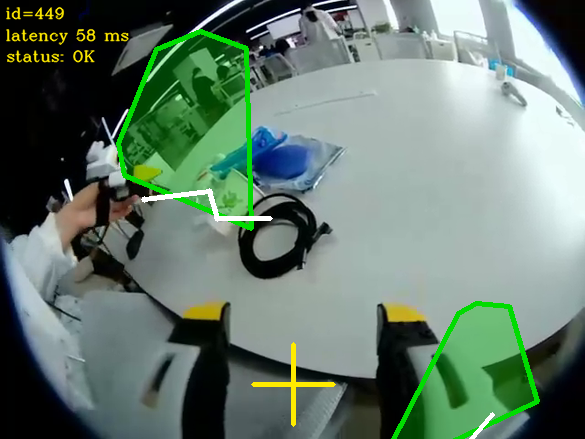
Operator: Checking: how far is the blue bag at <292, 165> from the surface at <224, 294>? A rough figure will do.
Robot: Estimated: 0.22 metres.
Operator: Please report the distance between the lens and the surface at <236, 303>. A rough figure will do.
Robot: It's 0.21 metres away.
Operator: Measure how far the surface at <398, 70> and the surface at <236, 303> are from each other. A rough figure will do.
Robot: Best guess: 0.87 metres.
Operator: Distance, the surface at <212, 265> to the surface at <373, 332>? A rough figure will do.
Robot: My estimate is 0.24 metres.
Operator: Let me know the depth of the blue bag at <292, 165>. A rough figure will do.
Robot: 0.31 metres from the camera.
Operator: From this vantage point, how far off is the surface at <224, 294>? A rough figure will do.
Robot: Approximately 0.23 metres.
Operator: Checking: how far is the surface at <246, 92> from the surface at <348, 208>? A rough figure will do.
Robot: Roughly 2.95 metres.
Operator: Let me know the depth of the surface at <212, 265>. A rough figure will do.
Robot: It's roughly 0.26 metres from the lens.
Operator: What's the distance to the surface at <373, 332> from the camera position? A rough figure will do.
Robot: The depth is 0.14 metres.
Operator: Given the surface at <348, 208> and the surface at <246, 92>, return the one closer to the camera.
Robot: The surface at <348, 208>, by the look of it.
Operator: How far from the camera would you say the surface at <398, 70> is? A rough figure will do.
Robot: Looks like 0.49 metres.
